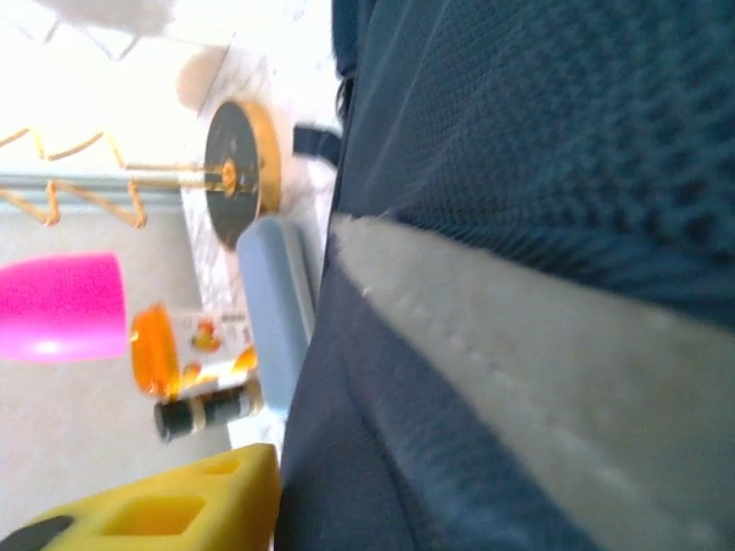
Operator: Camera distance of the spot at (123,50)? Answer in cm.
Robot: roughly 48.8 centimeters
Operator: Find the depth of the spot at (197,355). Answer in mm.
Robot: roughly 468 millimeters
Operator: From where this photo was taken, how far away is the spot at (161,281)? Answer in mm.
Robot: roughly 716 millimeters
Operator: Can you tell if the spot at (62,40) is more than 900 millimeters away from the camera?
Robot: no
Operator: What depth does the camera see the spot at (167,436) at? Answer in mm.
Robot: roughly 466 millimeters
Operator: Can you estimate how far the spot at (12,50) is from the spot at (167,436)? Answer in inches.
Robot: roughly 15.4 inches
